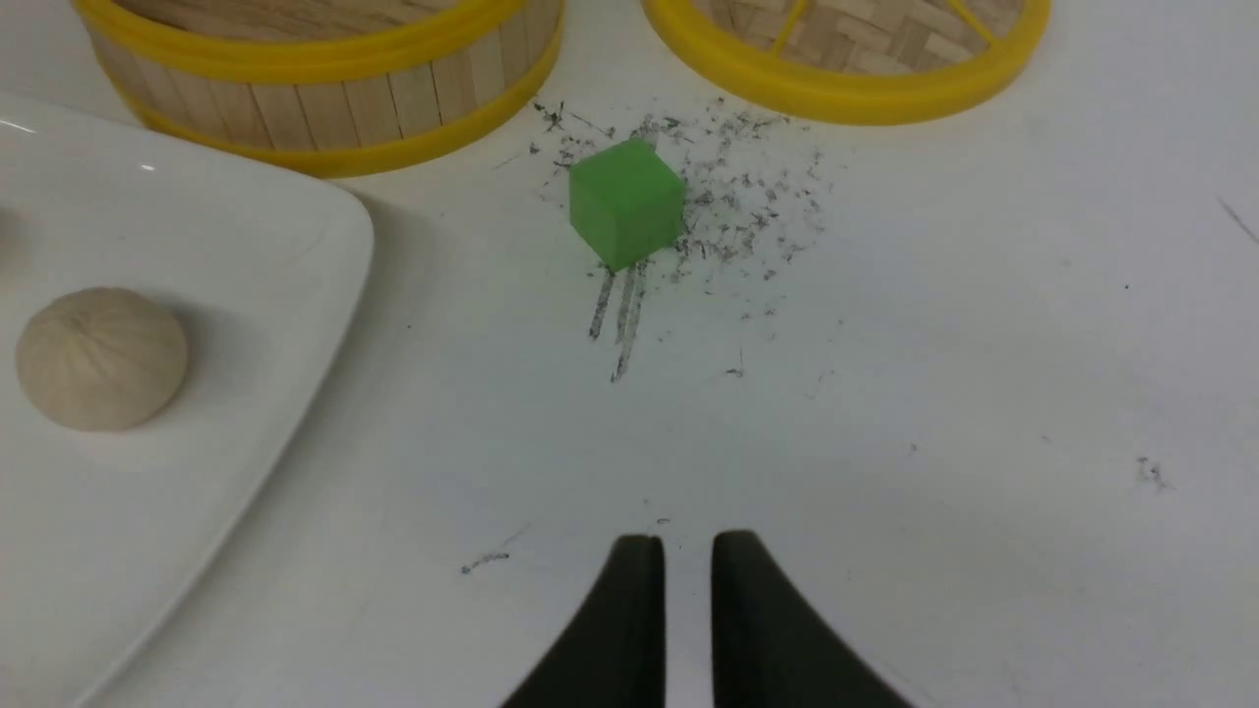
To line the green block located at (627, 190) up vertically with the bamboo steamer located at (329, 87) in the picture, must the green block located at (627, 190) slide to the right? no
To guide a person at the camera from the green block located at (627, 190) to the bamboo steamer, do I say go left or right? left
